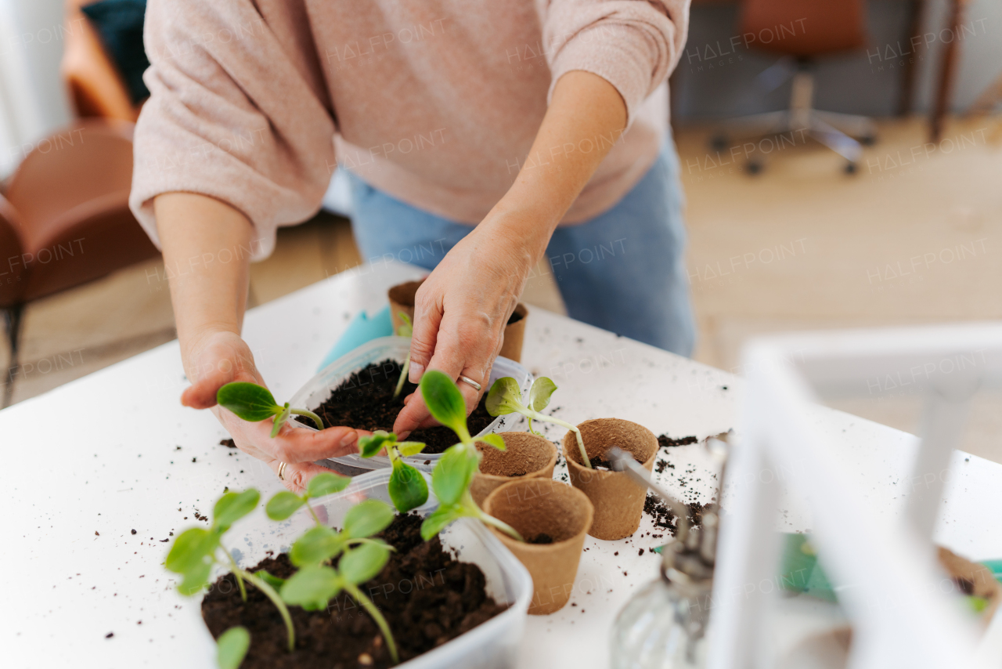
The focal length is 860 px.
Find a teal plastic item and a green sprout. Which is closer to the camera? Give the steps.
Teal plastic item: at (360, 334), depth ≈ 73.3 cm
Green sprout: at (456, 460), depth ≈ 45.1 cm
Compare the depths: 45.1 < 73.3
Closer to the camera: green sprout
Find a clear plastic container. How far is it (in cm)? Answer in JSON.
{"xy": [399, 355], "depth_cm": 68.5}
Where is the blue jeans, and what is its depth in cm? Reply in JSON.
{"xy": [579, 257], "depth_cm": 89.6}
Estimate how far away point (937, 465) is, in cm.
37.1
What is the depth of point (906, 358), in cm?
33.3
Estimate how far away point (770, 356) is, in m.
0.338
